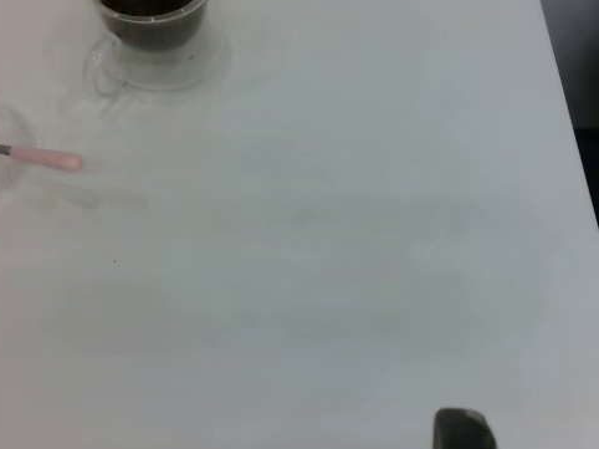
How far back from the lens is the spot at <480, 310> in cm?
49 centimeters
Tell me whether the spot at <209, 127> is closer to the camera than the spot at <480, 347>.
No
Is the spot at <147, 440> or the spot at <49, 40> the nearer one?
The spot at <147, 440>
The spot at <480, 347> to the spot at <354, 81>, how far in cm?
23 centimeters
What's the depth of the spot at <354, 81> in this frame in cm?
58 centimeters
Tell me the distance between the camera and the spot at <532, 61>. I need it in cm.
60 centimeters
